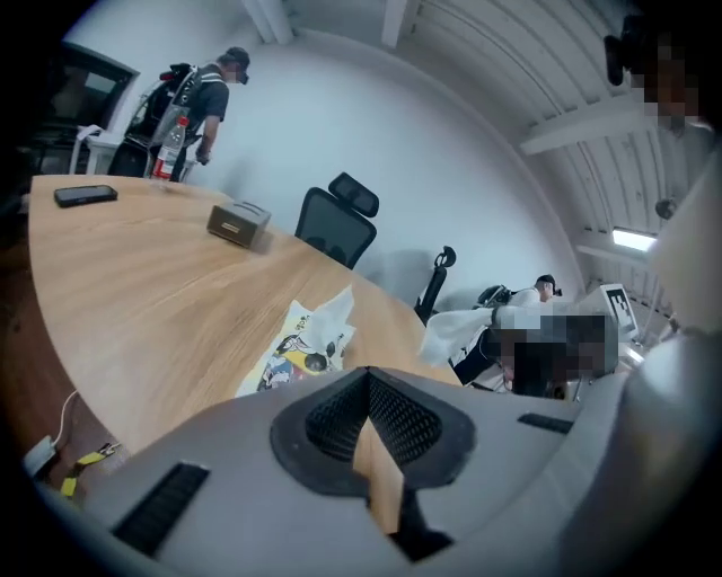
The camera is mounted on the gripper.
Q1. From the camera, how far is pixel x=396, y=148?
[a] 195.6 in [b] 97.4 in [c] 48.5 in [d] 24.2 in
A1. [c]

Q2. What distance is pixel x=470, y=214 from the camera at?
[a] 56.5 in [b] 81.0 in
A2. [a]

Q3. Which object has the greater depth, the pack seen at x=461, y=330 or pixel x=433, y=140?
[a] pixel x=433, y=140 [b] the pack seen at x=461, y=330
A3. [a]

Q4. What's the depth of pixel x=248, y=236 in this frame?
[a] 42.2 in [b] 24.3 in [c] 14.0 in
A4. [c]

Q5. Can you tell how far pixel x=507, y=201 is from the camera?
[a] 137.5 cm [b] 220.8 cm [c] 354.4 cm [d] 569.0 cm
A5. [a]

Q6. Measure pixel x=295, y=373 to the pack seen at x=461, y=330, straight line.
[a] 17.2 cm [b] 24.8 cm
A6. [a]

